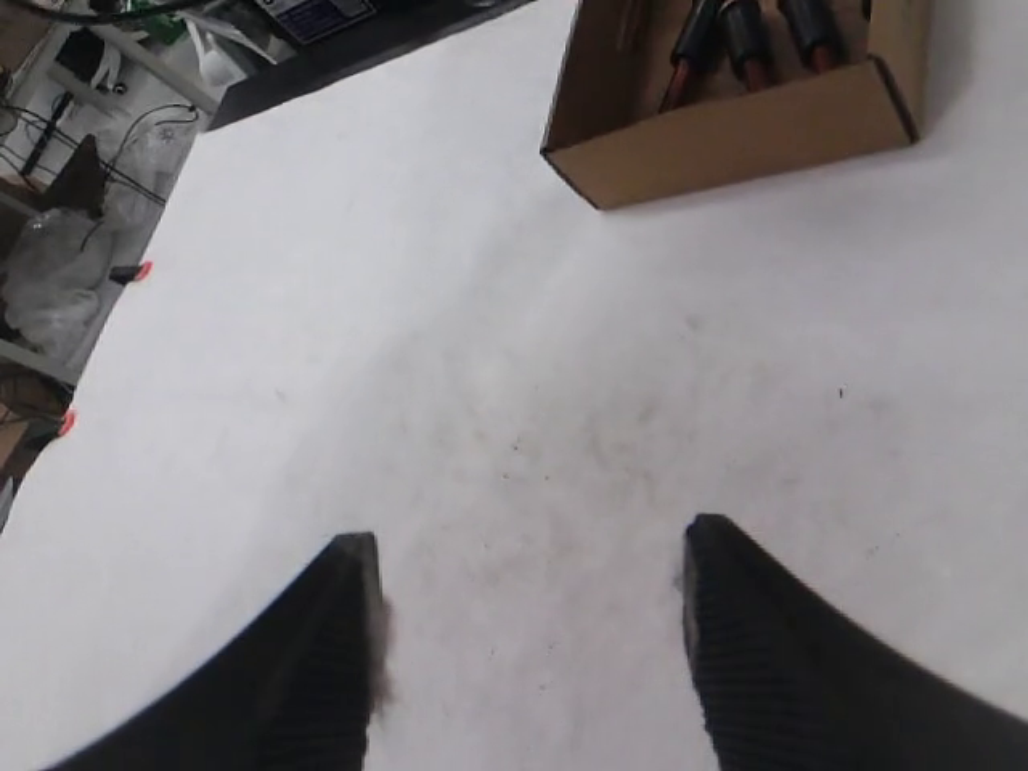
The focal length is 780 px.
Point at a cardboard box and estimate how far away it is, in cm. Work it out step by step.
Location: (622, 153)
Endpoints: (553, 104), (922, 104)
Size in pixels = 922 − 553 = 369 px
Actual size ≈ 15.1 cm
Distance from the camera = focal length × actual size ÷ size in pixels = 780 × 15.1 ÷ 369 = 31.9 cm
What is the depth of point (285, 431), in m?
0.470
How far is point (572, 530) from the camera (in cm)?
31.0
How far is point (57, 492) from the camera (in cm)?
63.1
